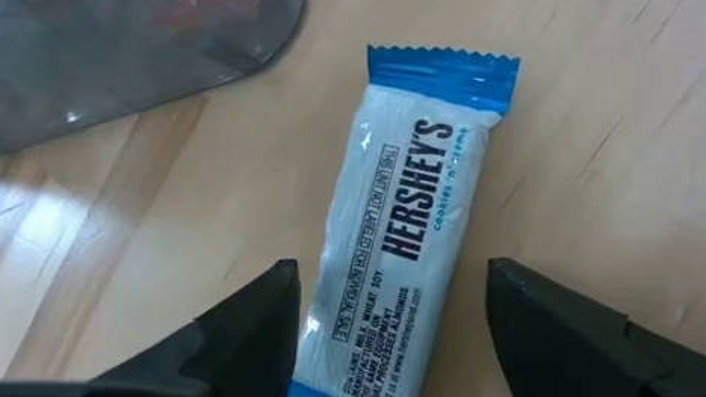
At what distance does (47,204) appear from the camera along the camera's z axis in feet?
0.505

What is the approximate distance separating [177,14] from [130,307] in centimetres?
8.1

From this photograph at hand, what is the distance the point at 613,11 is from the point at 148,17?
0.111 m

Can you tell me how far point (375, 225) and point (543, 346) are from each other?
0.122 feet

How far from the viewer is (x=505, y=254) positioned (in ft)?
0.325

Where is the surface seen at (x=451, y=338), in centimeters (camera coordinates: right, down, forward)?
(2.1, 2.9, 10.3)

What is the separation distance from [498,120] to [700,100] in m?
0.036

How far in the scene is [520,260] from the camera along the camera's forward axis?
3.86 inches

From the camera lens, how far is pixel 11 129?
0.158 m

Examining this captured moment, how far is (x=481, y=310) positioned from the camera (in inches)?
3.97

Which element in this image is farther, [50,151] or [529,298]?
[50,151]

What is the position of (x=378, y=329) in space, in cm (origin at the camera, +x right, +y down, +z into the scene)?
(0.5, 2.6, 9.7)

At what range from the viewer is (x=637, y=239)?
9.0cm

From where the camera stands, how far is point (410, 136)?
0.316ft

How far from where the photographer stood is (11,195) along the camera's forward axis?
0.161 metres

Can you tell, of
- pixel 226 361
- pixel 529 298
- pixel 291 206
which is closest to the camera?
pixel 226 361

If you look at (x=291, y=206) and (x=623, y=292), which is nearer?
(x=623, y=292)

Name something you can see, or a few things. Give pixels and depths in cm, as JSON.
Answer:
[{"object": "blue-and-white packet", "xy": [407, 242], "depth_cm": 9.6}, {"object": "table", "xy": [650, 145], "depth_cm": 9.0}]
